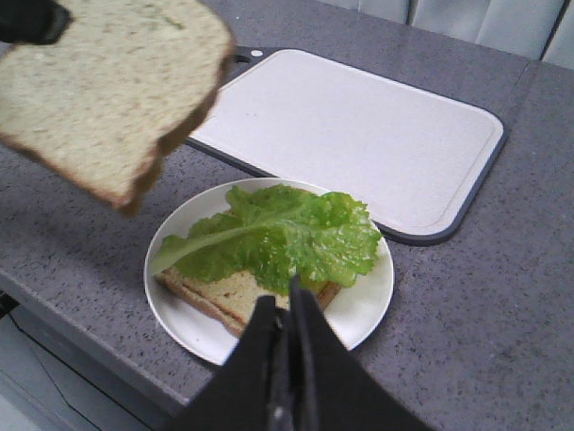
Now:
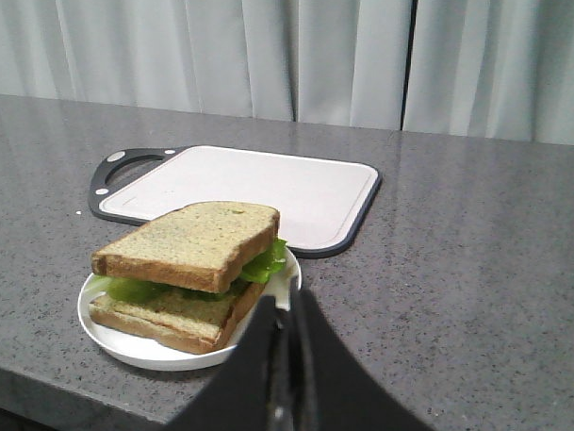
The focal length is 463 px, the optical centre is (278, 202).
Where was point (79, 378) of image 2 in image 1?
[141, 354]
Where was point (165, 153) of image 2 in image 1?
[251, 54]
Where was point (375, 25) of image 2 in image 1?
out of view
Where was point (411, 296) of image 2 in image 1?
[520, 325]
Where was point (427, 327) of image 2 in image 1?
[533, 375]
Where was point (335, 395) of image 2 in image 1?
on the gripper
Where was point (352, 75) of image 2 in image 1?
out of view
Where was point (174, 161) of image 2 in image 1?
[260, 69]
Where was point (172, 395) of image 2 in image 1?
hidden
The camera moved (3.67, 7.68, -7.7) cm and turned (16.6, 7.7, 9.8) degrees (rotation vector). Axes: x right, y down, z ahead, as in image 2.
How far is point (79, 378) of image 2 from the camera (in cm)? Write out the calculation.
In image 1: (141, 354)
Lens distortion: small
Corrected for the turn = (141, 354) rotated by (-16.6, -7.7, -9.8) degrees = (88, 571)
Shift in y = 571 − 378 = 193 px
Pixels from centre = 571 − 202 = 369 px
Depth = (focal length × move down − pixels from centre × move ahead) ÷ shift = (463 × 7.68 − 369 × (-7.7)) ÷ 193 = (3555.84 − (-2841.3)) ÷ 193 = 6397.14 ÷ 193 = 33.1 cm
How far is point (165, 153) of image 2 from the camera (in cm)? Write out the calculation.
In image 1: (251, 54)
Lens distortion: small
Corrected for the turn = (251, 54) rotated by (-16.6, -7.7, -9.8) degrees = (177, 203)
Shift in y = 203 − 153 = 50 px
Pixels from centre = 203 − 202 = 1 px
Depth = (focal length × move down − pixels from centre × move ahead) ÷ shift = (463 × 7.68 − 1 × (-7.7)) ÷ 50 = (3555.84 − (-7.7)) ÷ 50 = 3563.54 ÷ 50 = 71.3 cm
